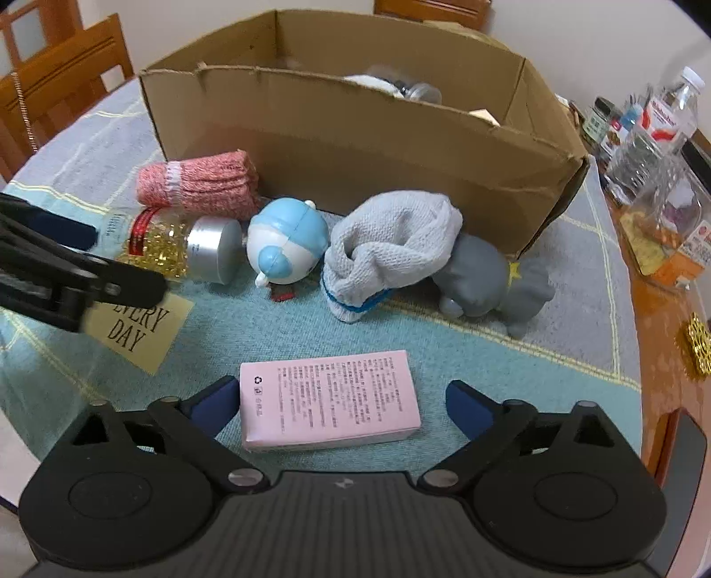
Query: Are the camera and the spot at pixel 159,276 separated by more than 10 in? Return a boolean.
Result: false
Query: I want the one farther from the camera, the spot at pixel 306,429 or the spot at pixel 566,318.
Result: The spot at pixel 566,318 lies farther out.
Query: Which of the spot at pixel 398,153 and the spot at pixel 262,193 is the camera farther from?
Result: Looks like the spot at pixel 262,193.
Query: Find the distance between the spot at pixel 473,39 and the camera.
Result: The depth is 9.2 in.
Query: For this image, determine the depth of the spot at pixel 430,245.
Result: The depth is 5.7 in.
